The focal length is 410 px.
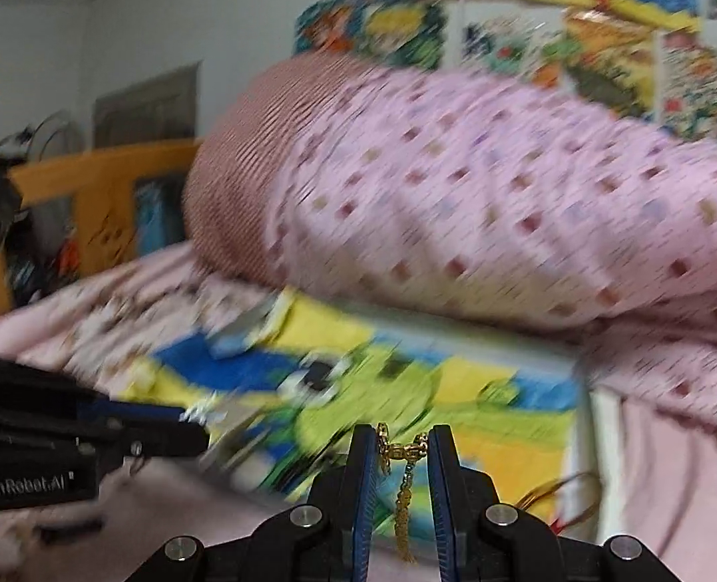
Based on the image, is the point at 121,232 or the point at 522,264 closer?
the point at 522,264

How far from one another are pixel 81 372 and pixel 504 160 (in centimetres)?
48.2

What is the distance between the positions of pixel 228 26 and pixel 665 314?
5.253 ft

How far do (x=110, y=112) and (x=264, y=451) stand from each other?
84.27 inches

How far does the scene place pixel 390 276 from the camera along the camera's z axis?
41.4cm

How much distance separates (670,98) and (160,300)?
1.198 m

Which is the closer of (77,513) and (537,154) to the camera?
(77,513)

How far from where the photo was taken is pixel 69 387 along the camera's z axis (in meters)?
0.158

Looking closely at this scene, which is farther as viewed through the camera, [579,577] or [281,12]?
[281,12]

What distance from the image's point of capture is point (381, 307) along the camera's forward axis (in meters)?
0.446

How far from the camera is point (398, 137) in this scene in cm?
45.9

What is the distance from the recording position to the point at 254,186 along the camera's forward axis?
510 mm

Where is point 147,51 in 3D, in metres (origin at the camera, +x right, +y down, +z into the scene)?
(-0.995, -1.123, 1.473)

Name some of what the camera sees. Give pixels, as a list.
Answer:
- gold chain (404, 489)

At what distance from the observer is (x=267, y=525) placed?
71mm

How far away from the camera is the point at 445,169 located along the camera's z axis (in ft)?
1.280

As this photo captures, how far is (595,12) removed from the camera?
75.6 centimetres

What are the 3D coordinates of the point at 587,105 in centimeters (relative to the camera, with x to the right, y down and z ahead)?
(28.8, -25.2, 43.4)
